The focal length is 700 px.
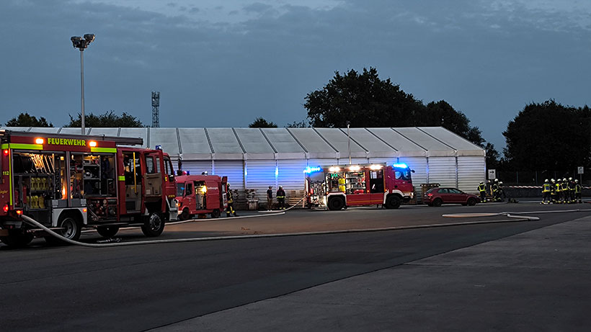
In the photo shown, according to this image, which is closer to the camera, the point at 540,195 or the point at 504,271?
the point at 504,271

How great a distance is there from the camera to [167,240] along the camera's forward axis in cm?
1948

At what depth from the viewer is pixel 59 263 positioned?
14344 mm

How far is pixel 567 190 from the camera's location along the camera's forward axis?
144 feet

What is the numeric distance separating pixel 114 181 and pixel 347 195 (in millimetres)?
24450

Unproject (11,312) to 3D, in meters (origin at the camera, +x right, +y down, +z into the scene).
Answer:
(-3.55, 1.83, 8.74)

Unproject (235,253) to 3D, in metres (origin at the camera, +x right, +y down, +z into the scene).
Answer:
(-1.37, 1.98, 15.90)

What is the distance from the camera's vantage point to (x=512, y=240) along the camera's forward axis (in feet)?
57.8

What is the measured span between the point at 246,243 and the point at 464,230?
7286 mm

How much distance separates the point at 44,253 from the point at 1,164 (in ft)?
9.39

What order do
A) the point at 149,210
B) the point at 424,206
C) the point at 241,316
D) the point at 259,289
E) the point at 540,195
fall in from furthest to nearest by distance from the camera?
1. the point at 540,195
2. the point at 424,206
3. the point at 149,210
4. the point at 259,289
5. the point at 241,316

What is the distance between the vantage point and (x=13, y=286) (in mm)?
11172

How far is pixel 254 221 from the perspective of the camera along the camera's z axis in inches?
1205

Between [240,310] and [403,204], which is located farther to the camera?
[403,204]

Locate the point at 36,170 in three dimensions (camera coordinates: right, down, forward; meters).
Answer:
(-7.02, 0.12, 18.98)

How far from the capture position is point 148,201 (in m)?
22.5

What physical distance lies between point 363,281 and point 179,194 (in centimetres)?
2403

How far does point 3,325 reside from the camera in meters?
7.96

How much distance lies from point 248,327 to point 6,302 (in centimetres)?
399

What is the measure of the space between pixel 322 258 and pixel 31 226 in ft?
28.1

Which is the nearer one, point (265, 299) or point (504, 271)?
point (265, 299)

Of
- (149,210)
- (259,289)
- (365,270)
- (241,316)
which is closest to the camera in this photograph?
(241,316)

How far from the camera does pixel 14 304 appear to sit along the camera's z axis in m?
9.34
